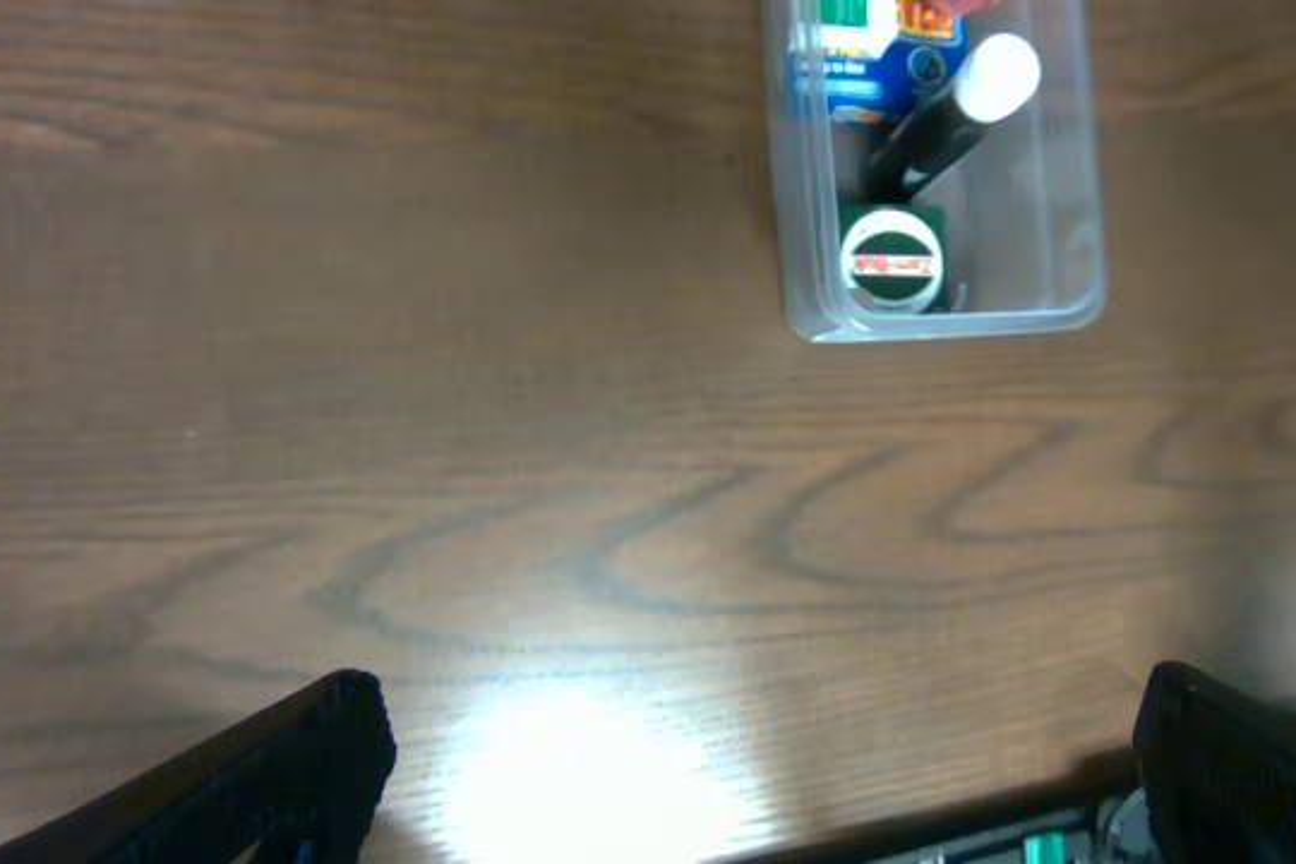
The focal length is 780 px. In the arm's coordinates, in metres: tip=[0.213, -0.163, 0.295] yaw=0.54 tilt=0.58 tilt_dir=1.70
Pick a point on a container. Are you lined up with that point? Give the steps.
Container: at (1018, 195)
Where the gripper would land: (586, 543)
Offset right in the picture ≈ 0.207 m
Offset up in the picture ≈ 0.176 m
Picture right, in the arm's axes = (cos(yaw), sin(yaw)) = (cos(0.54), sin(0.54)) = (0.858, 0.514)
Picture up, in the arm's axes = (-sin(yaw), cos(yaw)) = (-0.514, 0.858)
Move = offset right * picture right + offset up * picture up = 0.207 * (0.858, 0.514) + 0.176 * (-0.514, 0.858) = (0.087, 0.257) m
New position = tip + move = (0.213, -0.163) + (0.087, 0.257) = (0.300, 0.094) m
Length of the move = sqrt(0.087^2 + 0.257^2) = 0.271 m
Lined up (within 0.02 m)? 0.271 >= 0.02, so no
